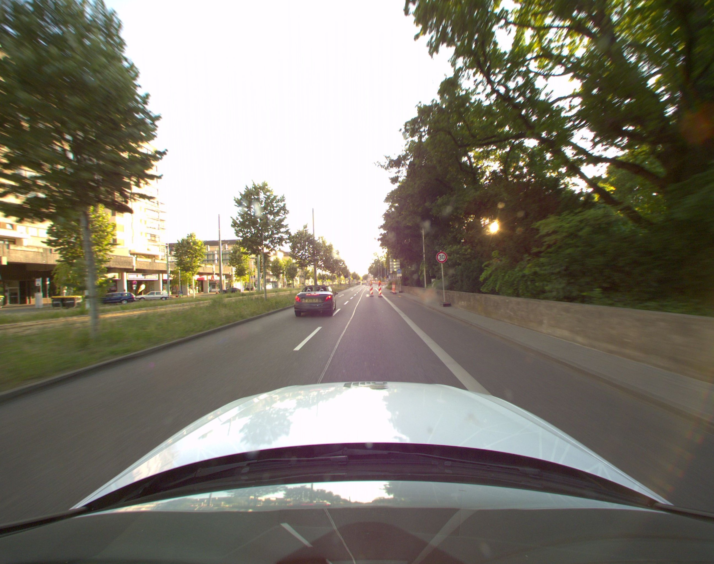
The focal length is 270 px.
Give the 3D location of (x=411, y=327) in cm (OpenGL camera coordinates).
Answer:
(160, -150, -868)

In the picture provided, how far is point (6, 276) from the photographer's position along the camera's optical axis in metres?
32.4

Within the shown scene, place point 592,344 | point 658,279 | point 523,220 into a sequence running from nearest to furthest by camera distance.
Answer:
point 592,344 < point 658,279 < point 523,220

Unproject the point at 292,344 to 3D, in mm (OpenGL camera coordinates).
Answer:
(-1708, -1550, -6568)

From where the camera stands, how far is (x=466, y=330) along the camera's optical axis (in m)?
7.90

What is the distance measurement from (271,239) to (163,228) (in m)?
64.8

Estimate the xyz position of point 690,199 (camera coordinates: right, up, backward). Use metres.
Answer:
(4.85, 1.18, -3.94)

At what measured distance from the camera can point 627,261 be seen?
18.3 ft

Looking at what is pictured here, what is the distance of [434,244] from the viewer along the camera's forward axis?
1959cm

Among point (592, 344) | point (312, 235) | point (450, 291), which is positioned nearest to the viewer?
point (592, 344)

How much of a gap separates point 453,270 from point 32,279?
51.7 m

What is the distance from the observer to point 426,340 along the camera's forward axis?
22.1 feet

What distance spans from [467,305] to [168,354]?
10706 mm

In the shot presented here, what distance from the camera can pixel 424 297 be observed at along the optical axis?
2077 cm

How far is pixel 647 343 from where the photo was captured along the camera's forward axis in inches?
164

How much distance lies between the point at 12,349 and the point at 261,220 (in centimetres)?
1155

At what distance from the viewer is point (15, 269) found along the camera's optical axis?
109 feet

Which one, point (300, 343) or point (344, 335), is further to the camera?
point (344, 335)

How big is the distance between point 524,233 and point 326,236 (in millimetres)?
29080

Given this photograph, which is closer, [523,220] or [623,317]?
[623,317]

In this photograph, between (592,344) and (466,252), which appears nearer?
(592,344)

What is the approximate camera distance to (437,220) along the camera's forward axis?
1929 centimetres

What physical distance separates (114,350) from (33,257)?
3939 cm
